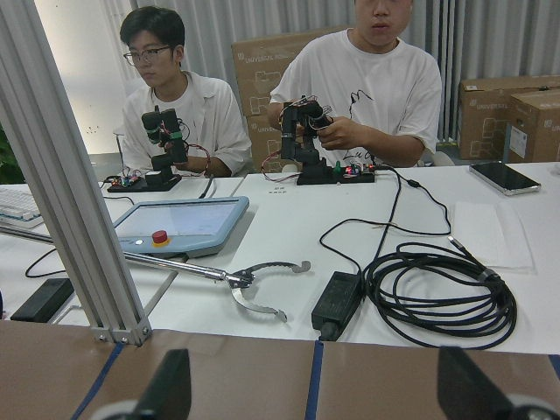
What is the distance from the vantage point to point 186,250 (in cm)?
77.3

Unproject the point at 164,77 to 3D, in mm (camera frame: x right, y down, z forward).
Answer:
(-375, -423, 1296)

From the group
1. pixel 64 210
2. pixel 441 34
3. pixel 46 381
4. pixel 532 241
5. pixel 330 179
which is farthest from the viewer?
pixel 441 34

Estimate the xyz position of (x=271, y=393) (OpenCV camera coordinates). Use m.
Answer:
(-0.010, 0.186, 0.413)

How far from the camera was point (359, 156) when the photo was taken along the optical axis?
4.216 feet

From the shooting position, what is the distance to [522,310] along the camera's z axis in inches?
22.41

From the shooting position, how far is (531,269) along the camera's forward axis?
642 mm

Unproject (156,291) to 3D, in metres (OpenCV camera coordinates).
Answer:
(-0.222, 0.144, 0.718)

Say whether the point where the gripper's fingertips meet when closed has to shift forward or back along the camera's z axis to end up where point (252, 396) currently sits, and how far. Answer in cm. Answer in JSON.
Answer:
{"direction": "forward", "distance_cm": 25.2}

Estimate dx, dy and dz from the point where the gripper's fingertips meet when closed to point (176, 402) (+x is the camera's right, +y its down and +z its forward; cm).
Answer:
(-4.5, 0.3, -3.3)

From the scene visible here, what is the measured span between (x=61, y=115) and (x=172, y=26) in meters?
0.99

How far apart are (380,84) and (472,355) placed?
40.80 inches

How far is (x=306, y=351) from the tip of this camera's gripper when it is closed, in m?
0.31

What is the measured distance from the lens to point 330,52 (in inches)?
51.75

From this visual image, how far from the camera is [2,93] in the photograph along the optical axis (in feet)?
1.20

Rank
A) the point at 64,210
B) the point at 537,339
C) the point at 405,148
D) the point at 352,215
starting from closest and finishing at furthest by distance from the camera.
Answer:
the point at 64,210 < the point at 537,339 < the point at 352,215 < the point at 405,148

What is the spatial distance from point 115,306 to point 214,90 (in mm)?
1104

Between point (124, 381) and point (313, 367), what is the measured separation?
209 millimetres

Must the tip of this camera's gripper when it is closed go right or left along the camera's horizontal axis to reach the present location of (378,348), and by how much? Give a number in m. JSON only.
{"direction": "right", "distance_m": 0.094}

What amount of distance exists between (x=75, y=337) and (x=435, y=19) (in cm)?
301.1

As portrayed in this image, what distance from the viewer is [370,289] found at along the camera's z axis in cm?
62.8

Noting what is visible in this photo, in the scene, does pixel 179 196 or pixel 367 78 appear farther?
pixel 367 78

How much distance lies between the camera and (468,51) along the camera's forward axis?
2873 millimetres

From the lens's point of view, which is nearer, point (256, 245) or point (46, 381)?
point (46, 381)

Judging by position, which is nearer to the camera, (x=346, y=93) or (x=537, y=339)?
(x=537, y=339)

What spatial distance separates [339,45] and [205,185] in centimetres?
63.5

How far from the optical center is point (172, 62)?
1.29m
